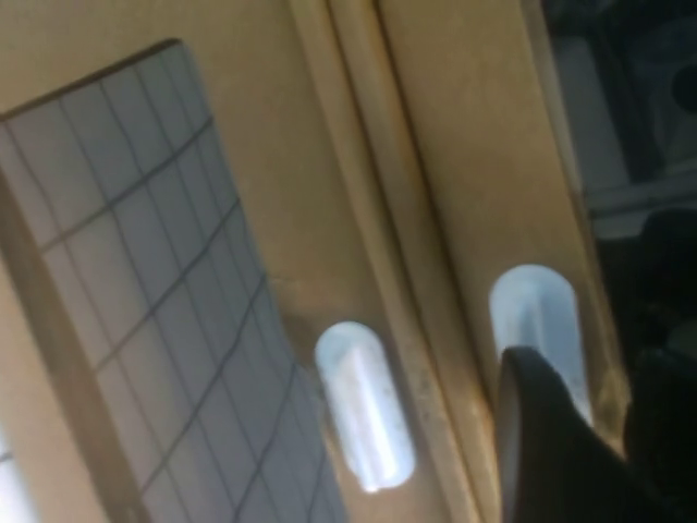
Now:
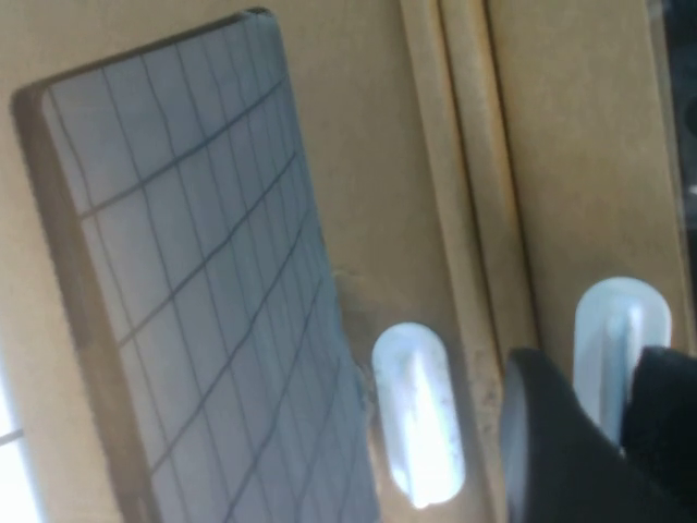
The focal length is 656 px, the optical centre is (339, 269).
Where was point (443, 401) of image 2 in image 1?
[385, 391]
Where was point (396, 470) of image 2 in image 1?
[350, 459]
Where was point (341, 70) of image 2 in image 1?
[256, 93]
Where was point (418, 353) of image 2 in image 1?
[357, 349]
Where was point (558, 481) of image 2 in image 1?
on the gripper
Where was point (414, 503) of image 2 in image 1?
[369, 489]
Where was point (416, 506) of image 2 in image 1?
[371, 491]
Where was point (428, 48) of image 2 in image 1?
[329, 68]
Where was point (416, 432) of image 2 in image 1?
[363, 422]
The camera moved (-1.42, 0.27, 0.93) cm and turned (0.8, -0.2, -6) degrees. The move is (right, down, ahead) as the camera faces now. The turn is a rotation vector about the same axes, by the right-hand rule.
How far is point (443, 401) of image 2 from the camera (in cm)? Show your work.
In image 1: (385, 391)
Lens distortion: small
Without the rotation = (385, 391) rotated by (-0.8, 0.2, 6) degrees = (374, 405)
Disparity in x = 374 − 443 = -69 px
Pixels from centre = 374 − 339 = 35 px
Depth = (focal length × move right − pixels from centre × move ahead) / disparity = (656 × (-1.42) − 35 × 0.93) / (-69) = (-931.52 − 32.55) / (-69) = -964.07 / (-69) = 14.0 cm
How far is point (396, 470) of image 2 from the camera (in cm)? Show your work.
In image 1: (350, 459)
Lens distortion: small
Without the rotation = (350, 459) rotated by (-0.8, 0.2, 6) degrees = (332, 469)
Disparity in x = 332 − 396 = -64 px
Pixels from centre = 332 − 339 = -7 px
Depth = (focal length × move right − pixels from centre × move ahead) / disparity = (656 × (-1.42) − (-7) × 0.93) / (-64) = (-931.52 − (-6.51)) / (-64) = -925.01 / (-64) = 14.5 cm
